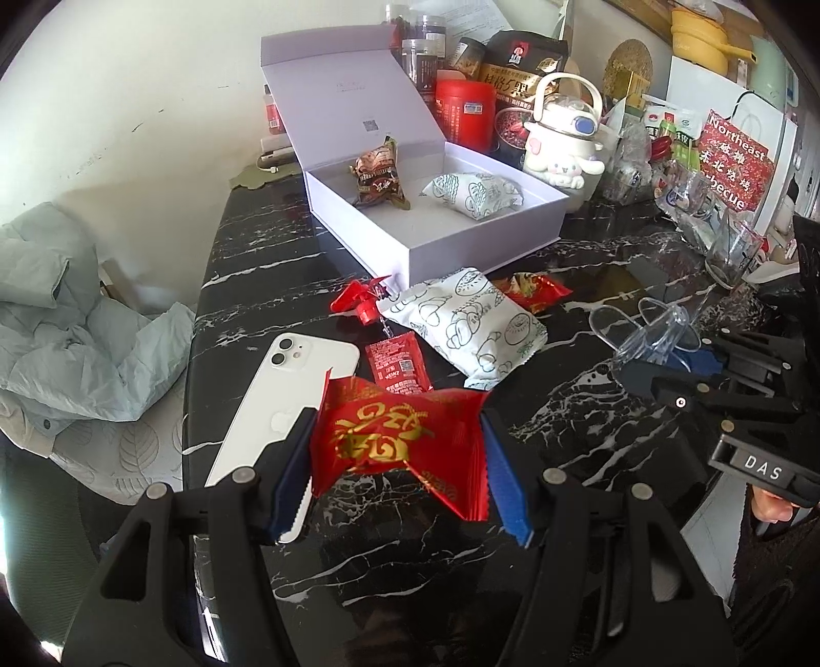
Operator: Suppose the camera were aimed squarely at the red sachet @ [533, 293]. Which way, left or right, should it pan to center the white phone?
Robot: left
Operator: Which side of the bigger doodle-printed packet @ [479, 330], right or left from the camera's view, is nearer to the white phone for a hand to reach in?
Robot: left
